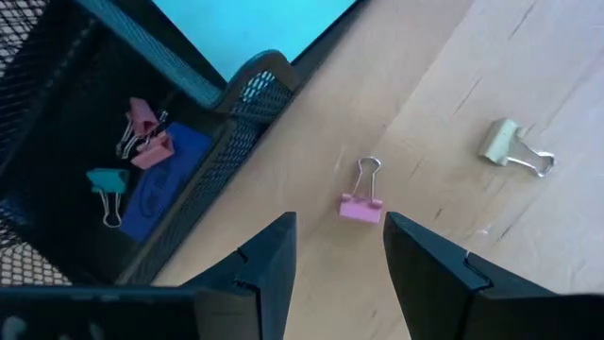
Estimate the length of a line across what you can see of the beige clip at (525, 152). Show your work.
Actual span ≈ 2.7 cm
Edge pixels: (487, 134), (552, 166)
Span in pixels = √((552 − 487)² + (166 − 134)²) = 72 px
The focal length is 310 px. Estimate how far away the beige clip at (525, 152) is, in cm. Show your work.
Depth = focal length × actual span ÷ span in pixels = 310 × 2.7 ÷ 72 = 11.6 cm
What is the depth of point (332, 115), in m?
0.12
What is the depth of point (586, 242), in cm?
11.5
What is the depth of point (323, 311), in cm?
12.6
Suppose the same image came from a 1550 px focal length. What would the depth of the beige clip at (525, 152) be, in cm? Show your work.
Depth = focal length × actual span ÷ span in pixels = 1550 × 2.7 ÷ 72 = 58.1 cm
